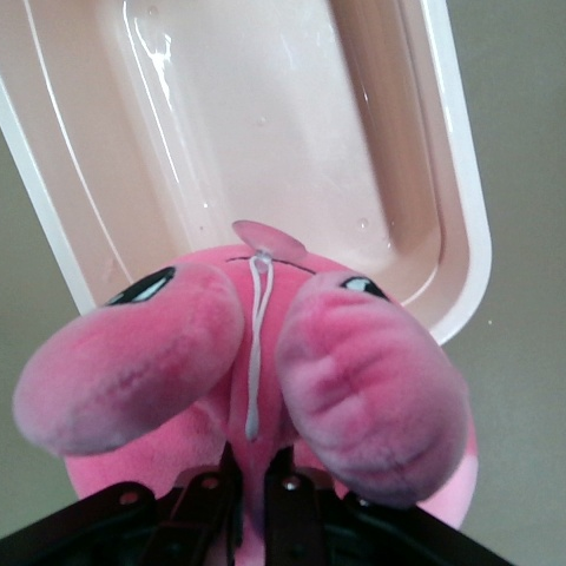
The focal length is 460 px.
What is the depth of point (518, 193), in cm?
36.9
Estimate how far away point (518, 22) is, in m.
0.34
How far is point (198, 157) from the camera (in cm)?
37.6
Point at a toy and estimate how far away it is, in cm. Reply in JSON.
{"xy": [260, 347], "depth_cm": 13.8}
